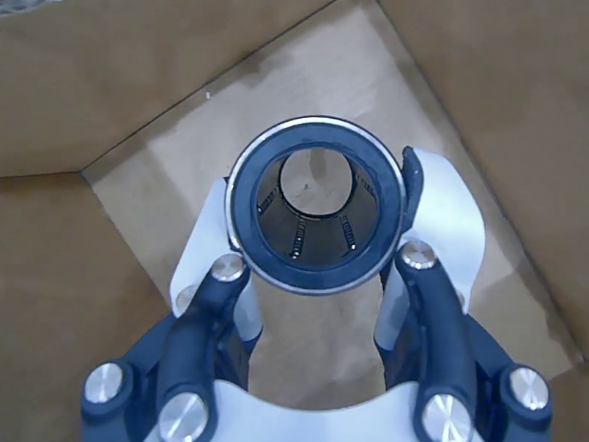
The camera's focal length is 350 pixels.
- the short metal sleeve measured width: 4.9 centimetres
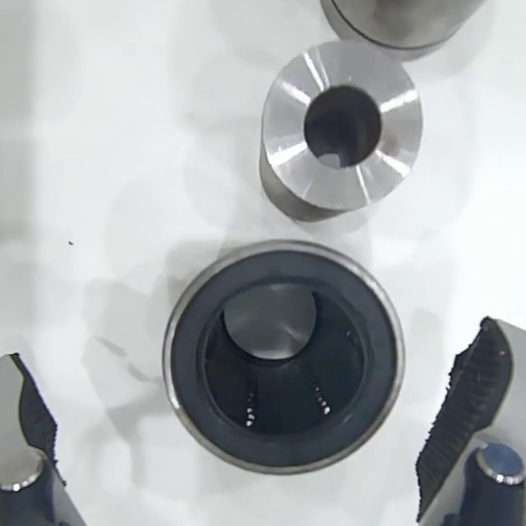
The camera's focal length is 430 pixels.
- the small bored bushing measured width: 3.8 centimetres
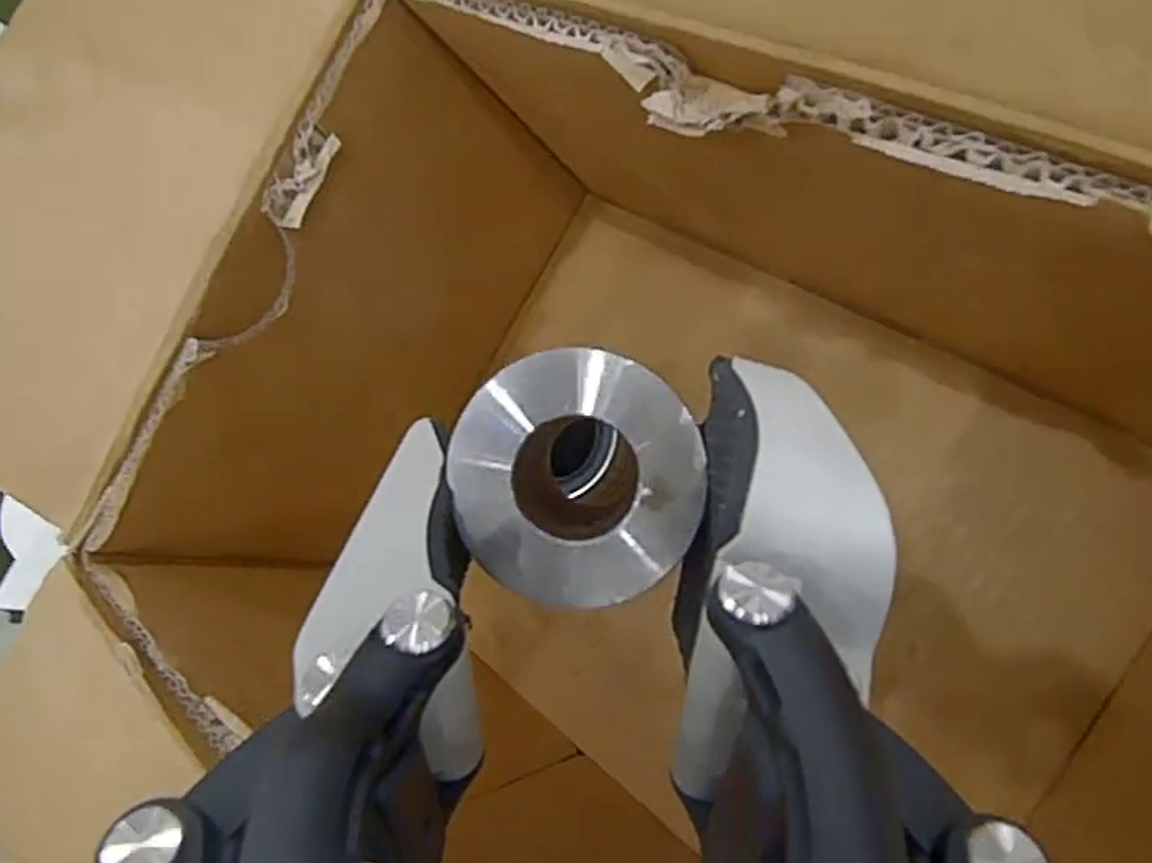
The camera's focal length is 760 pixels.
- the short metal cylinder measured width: 3.6 centimetres
